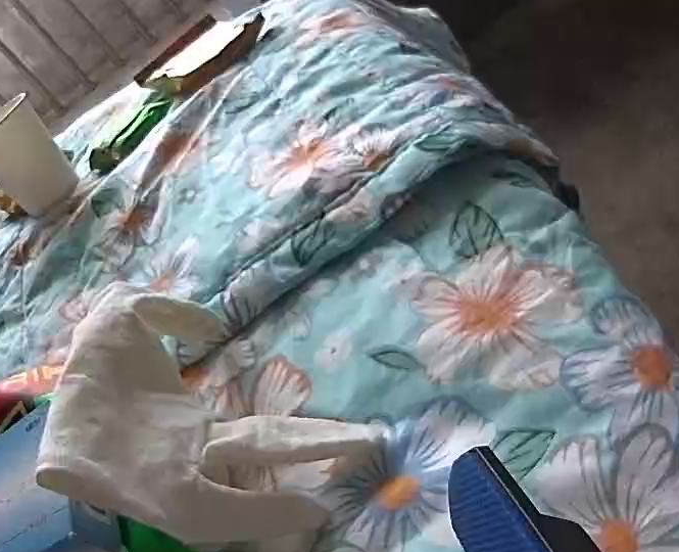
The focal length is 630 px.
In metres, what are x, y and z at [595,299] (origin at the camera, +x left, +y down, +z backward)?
(-0.098, 0.008, -0.225)

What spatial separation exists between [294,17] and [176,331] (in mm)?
302

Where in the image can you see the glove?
[174,434]

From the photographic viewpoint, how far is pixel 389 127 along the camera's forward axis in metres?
0.32

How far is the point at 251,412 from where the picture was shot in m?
0.26

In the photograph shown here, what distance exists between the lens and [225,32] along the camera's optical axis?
0.49 metres

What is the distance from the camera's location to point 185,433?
0.722 ft

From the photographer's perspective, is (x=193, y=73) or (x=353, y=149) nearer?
(x=353, y=149)

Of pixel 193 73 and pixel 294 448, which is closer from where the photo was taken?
pixel 294 448

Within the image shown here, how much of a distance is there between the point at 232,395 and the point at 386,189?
11.7 cm

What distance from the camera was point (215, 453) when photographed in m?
0.22

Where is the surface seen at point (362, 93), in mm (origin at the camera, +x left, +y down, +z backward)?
(-16, -105, -356)

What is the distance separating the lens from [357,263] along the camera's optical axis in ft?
0.94

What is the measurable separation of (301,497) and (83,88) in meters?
2.38

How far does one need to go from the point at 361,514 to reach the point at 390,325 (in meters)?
0.08

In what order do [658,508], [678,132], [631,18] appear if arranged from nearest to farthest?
[658,508] < [678,132] < [631,18]

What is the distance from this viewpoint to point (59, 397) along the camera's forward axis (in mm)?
211

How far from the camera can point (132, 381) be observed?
0.768 ft
